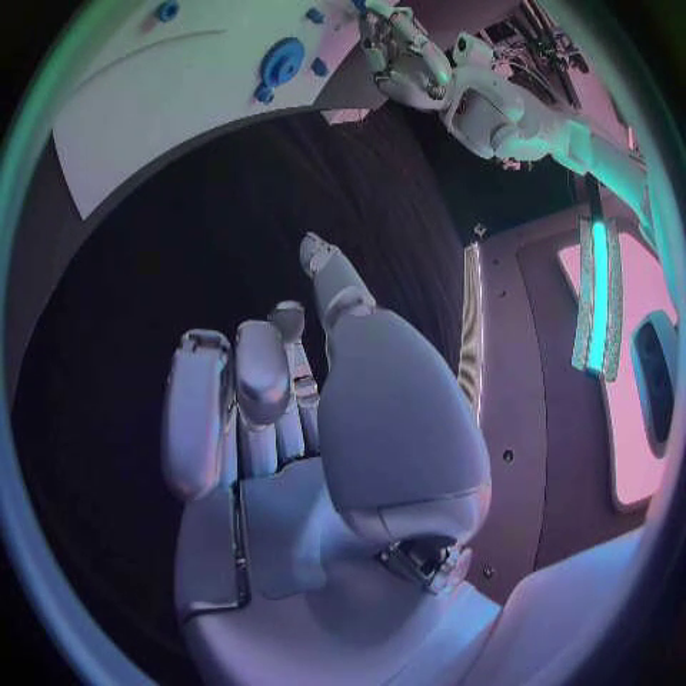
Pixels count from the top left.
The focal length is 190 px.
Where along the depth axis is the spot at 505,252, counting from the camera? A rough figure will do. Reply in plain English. Roughly 1.8 m from the viewpoint.
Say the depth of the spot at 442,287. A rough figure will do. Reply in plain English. 1.5 m or so.
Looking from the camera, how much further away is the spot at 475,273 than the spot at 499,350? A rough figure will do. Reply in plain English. Looks like 0.6 m.
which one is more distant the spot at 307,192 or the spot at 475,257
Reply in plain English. My answer is the spot at 475,257.
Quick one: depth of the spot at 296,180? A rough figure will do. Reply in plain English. I'd estimate 0.7 m.
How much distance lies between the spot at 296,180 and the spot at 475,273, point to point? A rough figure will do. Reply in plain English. That's roughly 2.4 m.
